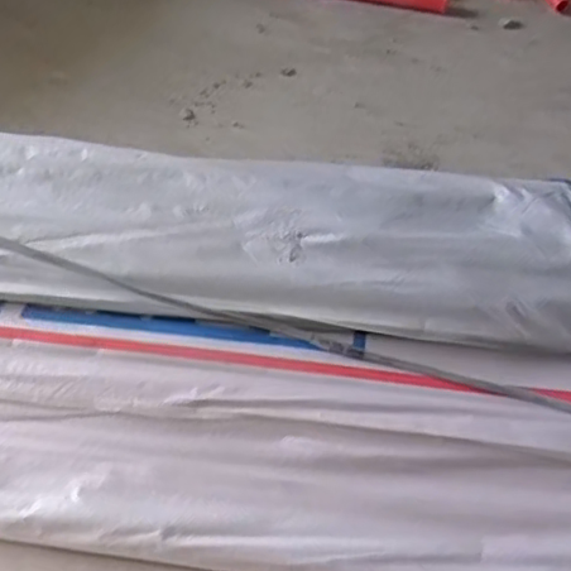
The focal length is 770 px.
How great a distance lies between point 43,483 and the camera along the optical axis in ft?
2.04

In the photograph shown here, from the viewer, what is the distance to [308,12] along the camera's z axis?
0.94m

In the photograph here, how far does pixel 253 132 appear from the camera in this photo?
0.85 metres

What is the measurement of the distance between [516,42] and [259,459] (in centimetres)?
58.3

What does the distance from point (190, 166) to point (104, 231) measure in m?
0.10

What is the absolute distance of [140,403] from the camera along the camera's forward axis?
0.64 meters

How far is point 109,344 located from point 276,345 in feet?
0.48

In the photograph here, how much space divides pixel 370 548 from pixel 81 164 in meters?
0.42

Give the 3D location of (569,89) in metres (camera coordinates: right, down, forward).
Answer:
(0.306, -0.213, 0.842)

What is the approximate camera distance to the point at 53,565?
613 mm

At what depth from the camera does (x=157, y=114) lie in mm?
861

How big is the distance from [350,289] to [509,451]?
0.18 meters

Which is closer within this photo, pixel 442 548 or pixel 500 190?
pixel 442 548

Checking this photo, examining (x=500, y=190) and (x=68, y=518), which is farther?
(x=500, y=190)

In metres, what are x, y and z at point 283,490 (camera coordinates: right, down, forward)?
(-0.002, 0.161, 0.611)

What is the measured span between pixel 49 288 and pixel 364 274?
0.28 m

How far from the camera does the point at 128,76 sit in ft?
2.91

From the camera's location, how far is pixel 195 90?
877mm

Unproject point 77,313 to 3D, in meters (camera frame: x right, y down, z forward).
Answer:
(-0.188, 0.026, 0.681)

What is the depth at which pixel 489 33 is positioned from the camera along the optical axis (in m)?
0.91
